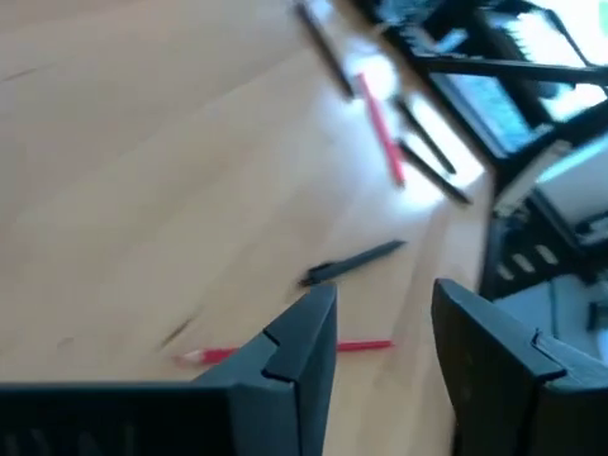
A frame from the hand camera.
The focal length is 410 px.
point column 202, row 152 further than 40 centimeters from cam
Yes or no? no
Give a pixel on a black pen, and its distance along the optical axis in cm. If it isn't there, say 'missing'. column 354, row 264, 34.3 centimeters
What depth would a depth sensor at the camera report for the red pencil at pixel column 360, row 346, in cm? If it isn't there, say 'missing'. 31.0 centimeters
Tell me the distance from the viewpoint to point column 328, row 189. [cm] 37.1 centimeters
